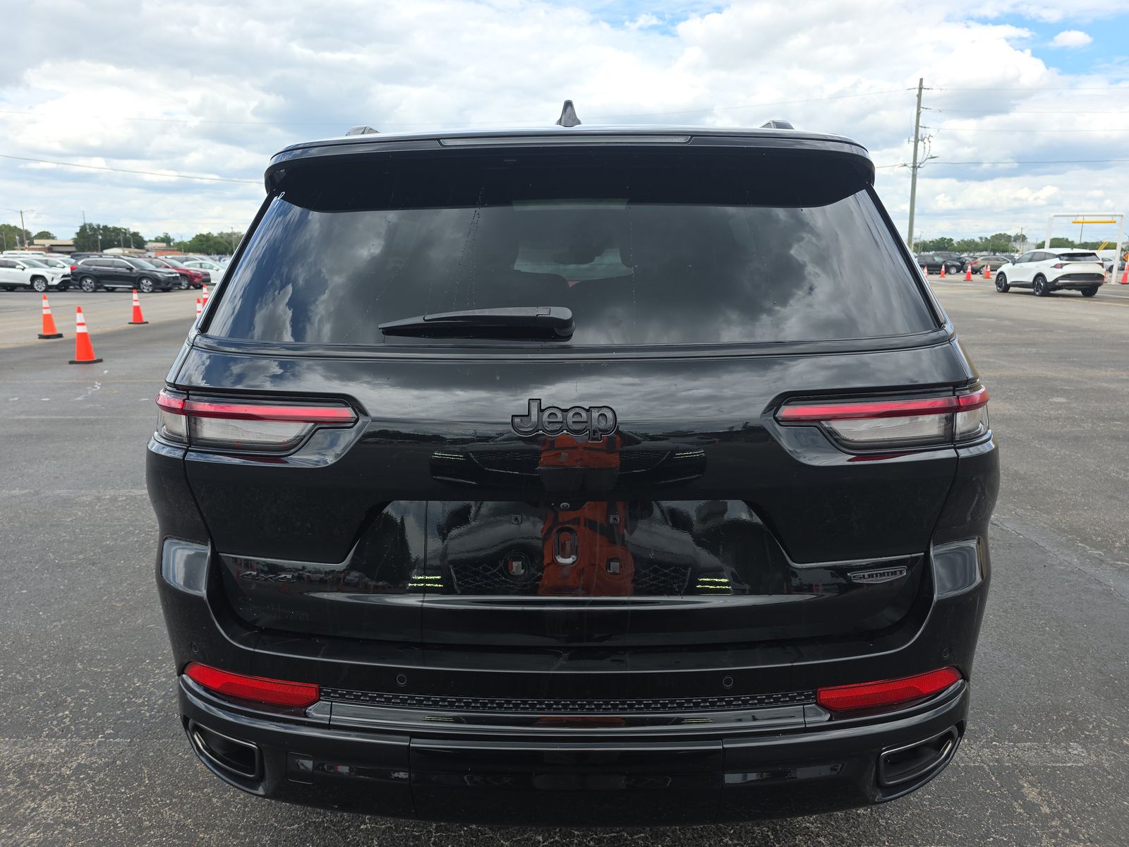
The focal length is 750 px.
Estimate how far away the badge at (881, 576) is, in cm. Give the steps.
Edges: (850, 579), (907, 572)
Physical size ~ 11.0 cm
Size in pixels = sqrt((907 - 850)**2 + (579 - 572)**2) = 57 px
Depth = focal length * physical size / size in pixels = 750 * 11.0 / 57 = 144.7 cm
